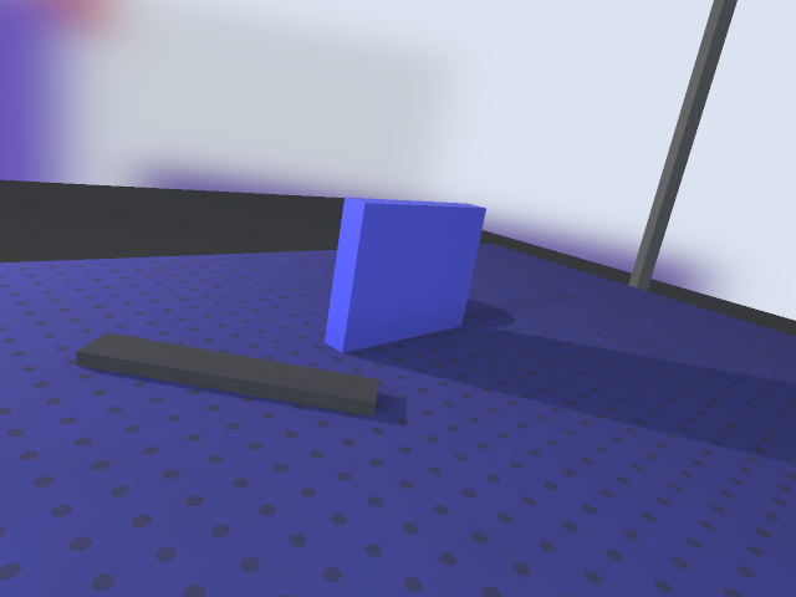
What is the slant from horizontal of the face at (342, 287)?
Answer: 90 deg
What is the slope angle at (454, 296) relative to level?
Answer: 90 deg
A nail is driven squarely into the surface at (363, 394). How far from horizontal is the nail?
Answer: 88 deg
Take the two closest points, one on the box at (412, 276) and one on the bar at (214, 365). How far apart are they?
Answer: 0.056 m
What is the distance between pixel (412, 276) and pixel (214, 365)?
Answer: 0.182 m
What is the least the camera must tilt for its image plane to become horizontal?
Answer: 74 deg
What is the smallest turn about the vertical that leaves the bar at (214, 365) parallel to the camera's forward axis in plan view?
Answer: 89 deg
